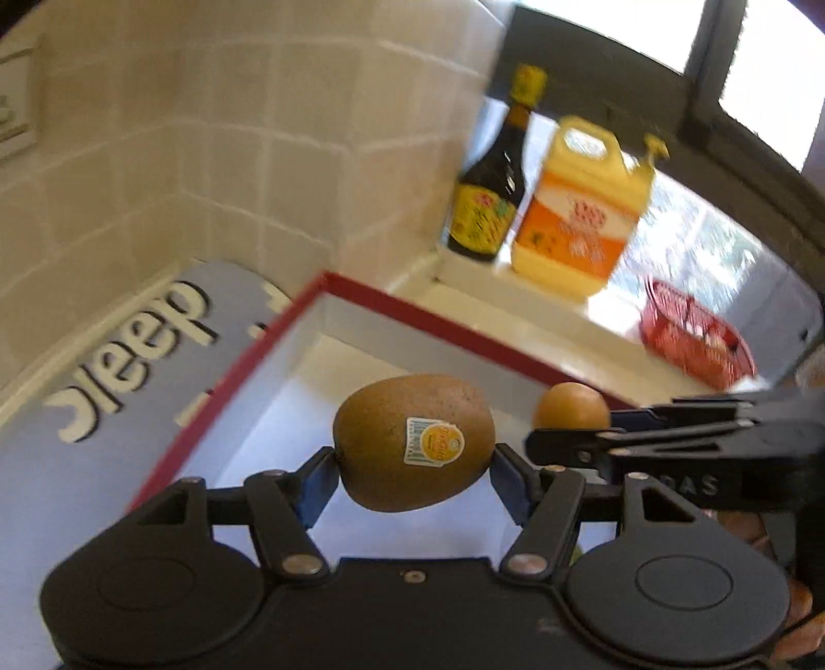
Which direction should the brown kiwi located at (413, 444) be pushed, away from the camera or toward the camera, so it ends up the same distance from the lens as the round fruit located at (570, 407)?
Answer:
Away from the camera
To slide the box lid located at (358, 344) away from the dark sauce bottle located at (490, 196), which way do I push it, left or right, from the camera's view?
Answer:
Left
With x increasing to the right across the image, is the x-coordinate of the brown kiwi located at (413, 444) less than that of the yellow-orange jug located at (583, 217)?
Answer:
Yes
Which should a helper touch first if told to work through the objects from left to right in this photo, the brown kiwi located at (413, 444) or the yellow-orange jug located at (583, 217)?
Answer:
The brown kiwi
If the gripper were lined up over the dark sauce bottle located at (490, 196) but meant to reach the box lid located at (358, 344), which way should it shift in the image, left or right?
Answer:
Left
If the brown kiwi located at (413, 444) and the yellow-orange jug located at (583, 217) were towed in a line straight toward the camera, would the yellow-orange jug located at (583, 217) be in front?
Answer:
No
